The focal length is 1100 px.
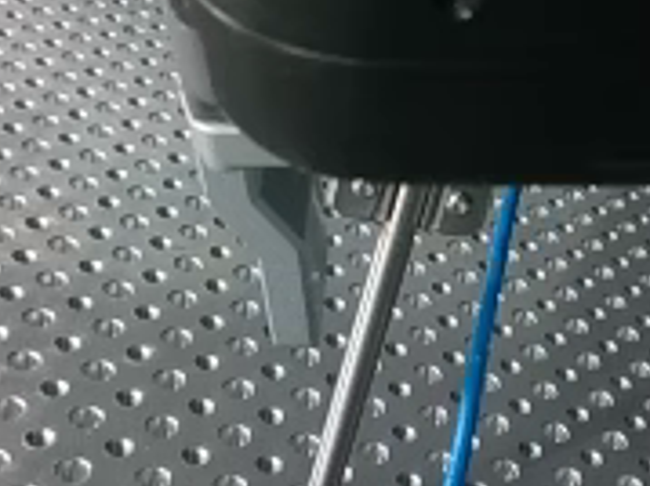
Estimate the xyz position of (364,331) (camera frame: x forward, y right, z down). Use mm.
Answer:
(240, 9, 19)

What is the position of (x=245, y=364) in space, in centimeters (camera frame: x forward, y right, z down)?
(33.9, -2.4, 3.7)

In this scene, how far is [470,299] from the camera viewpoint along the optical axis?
1.294ft

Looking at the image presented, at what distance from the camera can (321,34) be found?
8.7 cm

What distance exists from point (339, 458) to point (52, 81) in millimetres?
262

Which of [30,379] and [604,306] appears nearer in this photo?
[30,379]

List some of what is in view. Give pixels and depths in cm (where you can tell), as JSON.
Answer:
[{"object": "plain steel post", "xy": [357, 389], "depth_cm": 24.9}, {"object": "blue cable", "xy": [470, 400]}]

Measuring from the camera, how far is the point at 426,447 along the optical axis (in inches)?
12.71

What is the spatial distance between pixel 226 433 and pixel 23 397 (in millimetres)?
55

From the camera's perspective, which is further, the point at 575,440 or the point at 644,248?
the point at 644,248

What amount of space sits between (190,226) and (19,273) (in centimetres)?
6.5

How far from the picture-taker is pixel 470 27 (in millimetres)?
84

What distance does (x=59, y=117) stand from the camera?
1.451 ft

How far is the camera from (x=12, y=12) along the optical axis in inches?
20.29

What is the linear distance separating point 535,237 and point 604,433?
116 mm

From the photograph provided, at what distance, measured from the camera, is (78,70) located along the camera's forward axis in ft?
1.57

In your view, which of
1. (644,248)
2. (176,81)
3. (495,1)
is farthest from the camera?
(176,81)

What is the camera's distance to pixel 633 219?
0.47 m
